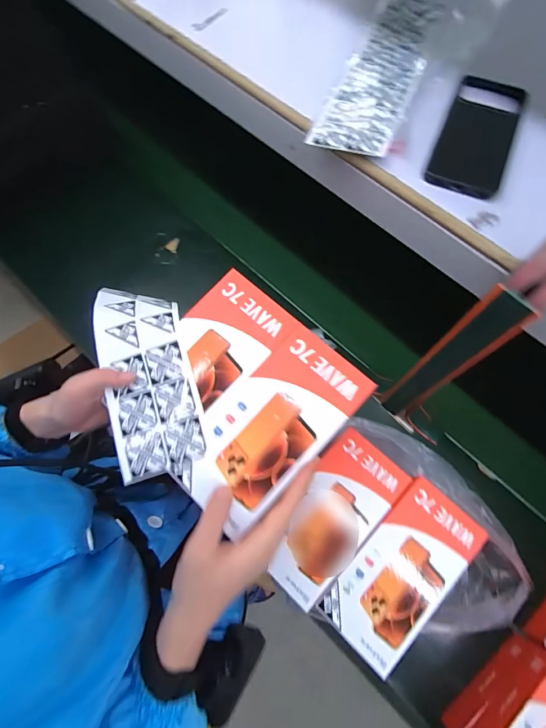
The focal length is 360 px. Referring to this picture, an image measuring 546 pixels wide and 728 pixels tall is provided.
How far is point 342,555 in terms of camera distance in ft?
1.247

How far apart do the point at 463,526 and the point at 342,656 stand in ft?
4.440

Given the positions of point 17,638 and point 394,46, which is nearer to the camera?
point 17,638

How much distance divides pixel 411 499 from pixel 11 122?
1012mm

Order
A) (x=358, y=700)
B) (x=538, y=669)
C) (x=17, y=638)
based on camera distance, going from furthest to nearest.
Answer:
(x=358, y=700)
(x=538, y=669)
(x=17, y=638)

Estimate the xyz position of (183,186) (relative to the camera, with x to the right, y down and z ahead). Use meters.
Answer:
(-0.207, -0.407, 0.857)

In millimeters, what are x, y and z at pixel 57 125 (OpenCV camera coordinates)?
(-456, -503, 791)

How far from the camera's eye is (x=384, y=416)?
2.332ft

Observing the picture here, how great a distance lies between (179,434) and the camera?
1.071 ft

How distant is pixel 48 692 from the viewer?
205 mm

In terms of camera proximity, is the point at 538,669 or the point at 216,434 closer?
the point at 216,434

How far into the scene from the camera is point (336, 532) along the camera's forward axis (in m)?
0.389

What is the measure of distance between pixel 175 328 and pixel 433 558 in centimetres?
36.1

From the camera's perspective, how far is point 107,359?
35.3 centimetres

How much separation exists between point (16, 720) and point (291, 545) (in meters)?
0.255

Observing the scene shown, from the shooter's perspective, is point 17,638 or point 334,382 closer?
point 17,638

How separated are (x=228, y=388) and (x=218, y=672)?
22.7 centimetres

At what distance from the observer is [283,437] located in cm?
31.7

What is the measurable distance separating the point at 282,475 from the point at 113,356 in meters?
0.198

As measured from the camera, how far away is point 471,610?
1.853 ft

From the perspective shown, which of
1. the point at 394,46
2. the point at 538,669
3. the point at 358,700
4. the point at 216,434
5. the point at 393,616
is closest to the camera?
the point at 216,434

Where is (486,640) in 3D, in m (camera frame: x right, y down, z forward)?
(0.372, 0.484, 0.618)
